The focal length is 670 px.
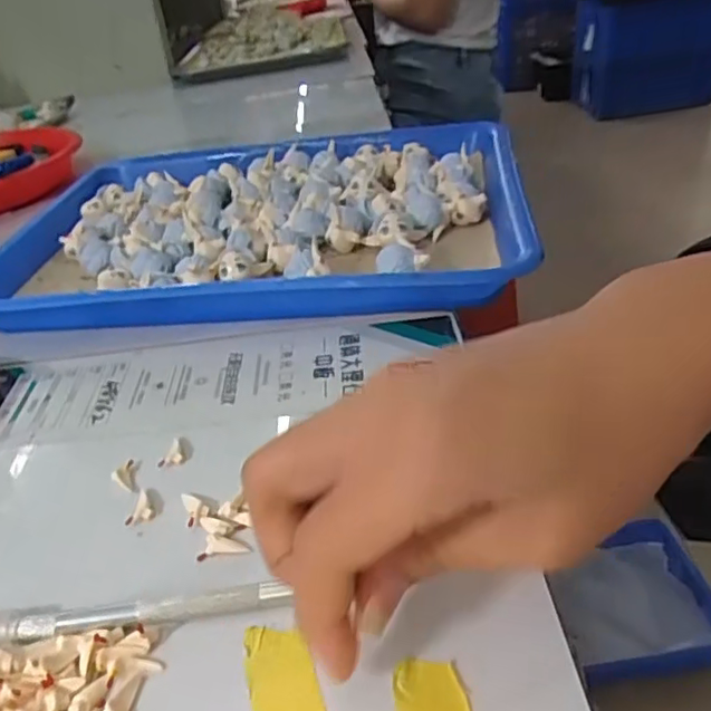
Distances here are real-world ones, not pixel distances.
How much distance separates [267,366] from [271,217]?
13.5 centimetres

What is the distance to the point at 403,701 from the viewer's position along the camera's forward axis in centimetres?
18.2

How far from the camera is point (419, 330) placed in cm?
34.2

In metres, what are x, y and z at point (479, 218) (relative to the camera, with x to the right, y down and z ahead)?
(0.075, -0.084, 0.422)

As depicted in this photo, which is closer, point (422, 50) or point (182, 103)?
point (182, 103)

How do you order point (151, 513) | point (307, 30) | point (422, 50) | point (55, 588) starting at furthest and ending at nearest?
point (422, 50) → point (307, 30) → point (151, 513) → point (55, 588)

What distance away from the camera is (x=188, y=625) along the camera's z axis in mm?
208

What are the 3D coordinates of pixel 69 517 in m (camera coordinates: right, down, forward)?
(-0.113, 0.064, 0.254)

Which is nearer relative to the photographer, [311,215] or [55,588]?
[55,588]

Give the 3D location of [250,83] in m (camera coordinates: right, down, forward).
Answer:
(-0.145, -0.370, 0.925)

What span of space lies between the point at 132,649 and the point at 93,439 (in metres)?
0.12

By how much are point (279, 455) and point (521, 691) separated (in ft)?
0.31

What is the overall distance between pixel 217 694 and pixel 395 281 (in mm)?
201

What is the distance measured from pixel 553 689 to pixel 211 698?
0.10 meters

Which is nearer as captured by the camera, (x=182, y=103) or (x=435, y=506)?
(x=435, y=506)

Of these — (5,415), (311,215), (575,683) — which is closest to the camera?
(575,683)

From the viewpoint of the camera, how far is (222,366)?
1.095ft

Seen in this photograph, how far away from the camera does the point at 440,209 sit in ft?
1.37

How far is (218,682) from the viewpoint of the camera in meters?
0.19

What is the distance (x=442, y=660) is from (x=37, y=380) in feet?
0.85

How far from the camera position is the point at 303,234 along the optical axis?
41.0 centimetres

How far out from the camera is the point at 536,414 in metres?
0.16

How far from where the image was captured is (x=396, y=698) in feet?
0.60
